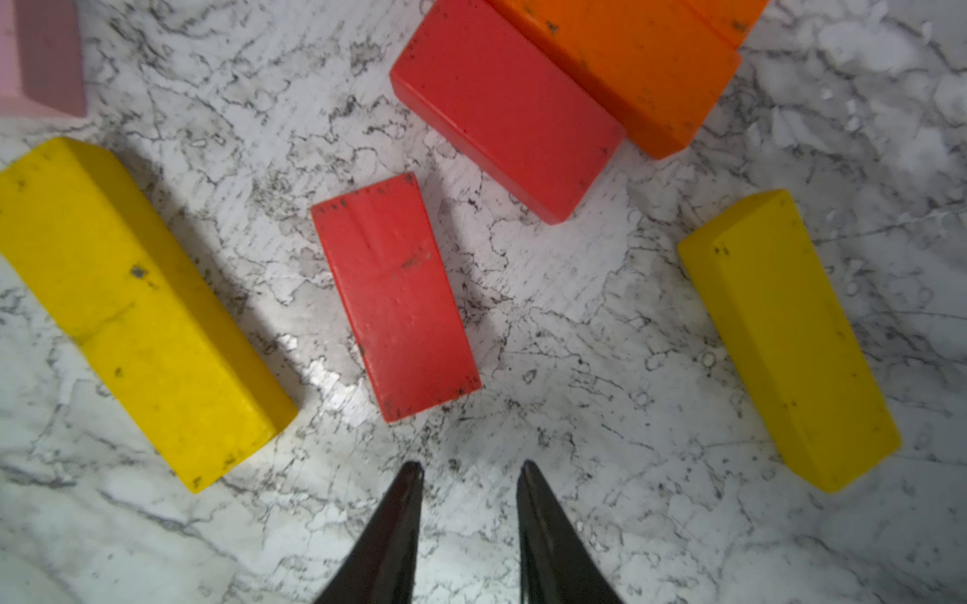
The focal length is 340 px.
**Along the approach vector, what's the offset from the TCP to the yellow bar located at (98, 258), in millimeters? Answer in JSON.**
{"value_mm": 18}

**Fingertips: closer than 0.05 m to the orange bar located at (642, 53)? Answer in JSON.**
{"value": false}

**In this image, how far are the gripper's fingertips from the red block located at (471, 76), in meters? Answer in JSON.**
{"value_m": 0.105}

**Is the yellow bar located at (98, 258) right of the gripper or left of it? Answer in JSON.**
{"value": "left"}

